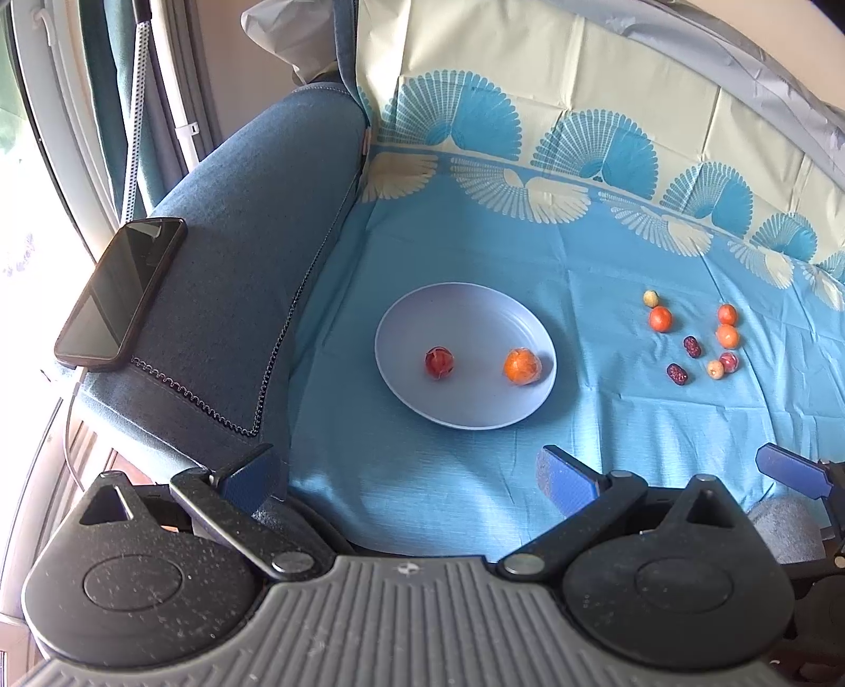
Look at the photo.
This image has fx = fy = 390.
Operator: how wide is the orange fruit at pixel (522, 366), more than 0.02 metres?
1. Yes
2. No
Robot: 1
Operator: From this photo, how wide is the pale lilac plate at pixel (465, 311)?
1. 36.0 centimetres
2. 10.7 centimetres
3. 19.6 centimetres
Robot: 3
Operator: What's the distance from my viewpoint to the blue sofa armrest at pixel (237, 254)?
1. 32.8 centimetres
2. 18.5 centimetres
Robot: 1
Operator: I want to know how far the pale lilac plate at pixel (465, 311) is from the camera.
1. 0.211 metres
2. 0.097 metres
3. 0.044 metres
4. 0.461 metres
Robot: 4
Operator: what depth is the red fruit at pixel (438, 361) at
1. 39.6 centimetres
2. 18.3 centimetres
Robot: 1
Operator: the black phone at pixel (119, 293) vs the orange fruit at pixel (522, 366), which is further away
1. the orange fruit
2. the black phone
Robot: 1
